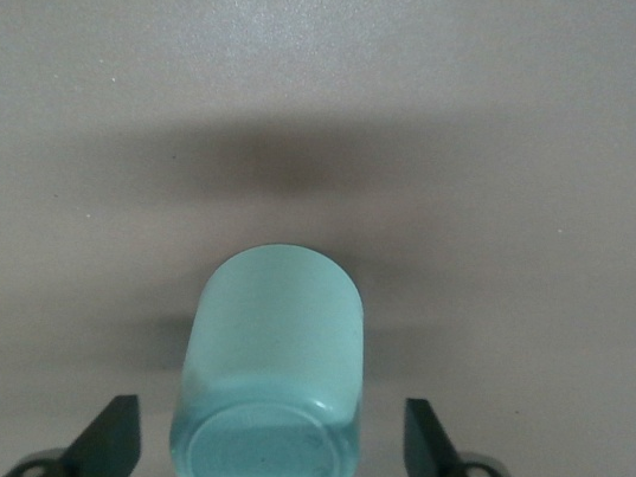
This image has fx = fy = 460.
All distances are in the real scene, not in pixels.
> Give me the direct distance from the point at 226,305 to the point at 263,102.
79 mm
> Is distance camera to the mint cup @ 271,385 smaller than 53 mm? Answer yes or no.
no
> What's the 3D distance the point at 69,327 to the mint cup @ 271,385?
131 mm
